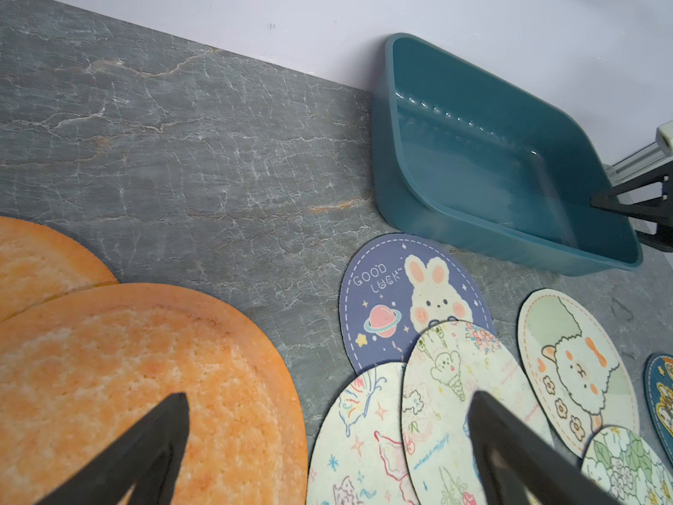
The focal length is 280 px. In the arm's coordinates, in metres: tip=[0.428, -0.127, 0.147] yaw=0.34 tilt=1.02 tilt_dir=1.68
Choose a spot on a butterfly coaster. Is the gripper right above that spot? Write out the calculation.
Butterfly coaster: at (356, 437)
Where the gripper would land: (257, 413)
Offset right in the picture ≈ 0.078 m
Offset up in the picture ≈ -0.016 m
Picture right, in the arm's axes = (cos(yaw), sin(yaw)) = (cos(0.34), sin(0.34)) = (0.943, 0.333)
Picture up, in the arm's axes = (-sin(yaw), cos(yaw)) = (-0.333, 0.943)
Move = offset right · picture right + offset up · picture up = 0.078 · (0.943, 0.333) + (-0.016) · (-0.333, 0.943) = (0.079, 0.011) m
Goal = tip + move = (0.428, -0.127) + (0.079, 0.011) = (0.507, -0.116) m
Length of the move = √(0.079² + 0.011²) = 0.080 m
Lined up (within 0.02 m)? 0.080 ≥ 0.02, so no
